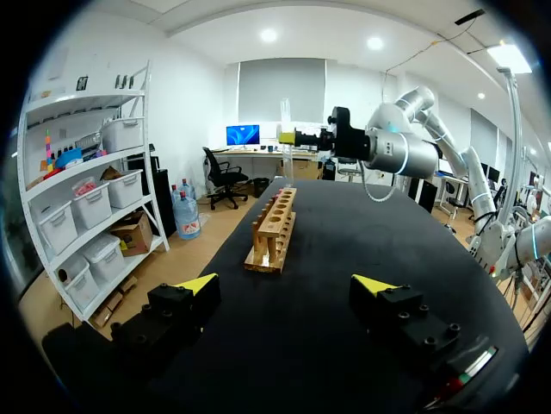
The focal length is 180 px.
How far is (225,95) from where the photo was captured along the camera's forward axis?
2680 mm

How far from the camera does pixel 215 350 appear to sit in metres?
0.161

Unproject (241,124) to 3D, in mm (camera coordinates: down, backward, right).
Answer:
(-1508, -2867, -745)

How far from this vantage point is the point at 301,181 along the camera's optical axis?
93.3 cm

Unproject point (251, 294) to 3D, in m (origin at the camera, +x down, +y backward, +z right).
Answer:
(0.130, -0.259, -0.050)

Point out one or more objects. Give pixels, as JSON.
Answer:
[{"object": "tube", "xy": [284, 116]}]

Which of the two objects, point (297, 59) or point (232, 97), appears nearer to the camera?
point (297, 59)

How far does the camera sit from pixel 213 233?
1.832 metres

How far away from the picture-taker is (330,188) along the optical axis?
0.825m

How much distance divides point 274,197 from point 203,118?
272.1 cm

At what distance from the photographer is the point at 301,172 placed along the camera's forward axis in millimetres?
2032

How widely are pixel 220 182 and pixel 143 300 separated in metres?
1.675

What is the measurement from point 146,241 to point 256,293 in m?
1.427

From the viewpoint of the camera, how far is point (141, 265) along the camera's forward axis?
1.209 meters

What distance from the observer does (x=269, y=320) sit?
0.708ft

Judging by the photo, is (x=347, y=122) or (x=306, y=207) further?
(x=306, y=207)

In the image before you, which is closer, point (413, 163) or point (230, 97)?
point (413, 163)

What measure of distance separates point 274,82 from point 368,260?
3.078 m
